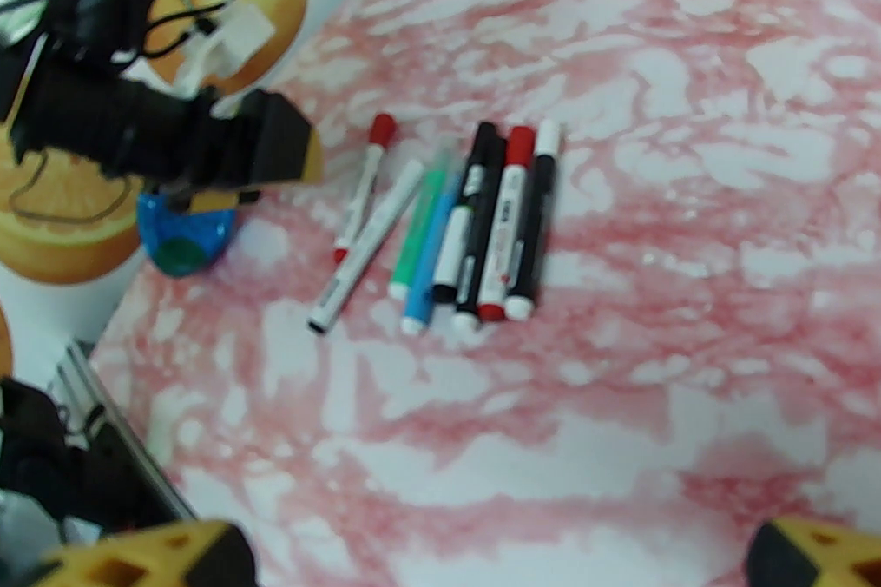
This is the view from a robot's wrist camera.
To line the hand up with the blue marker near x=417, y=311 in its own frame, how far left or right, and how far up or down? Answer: It's 52 mm to the left and 89 mm down in the gripper's frame.
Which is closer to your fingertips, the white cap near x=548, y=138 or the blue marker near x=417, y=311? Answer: The blue marker is nearer.
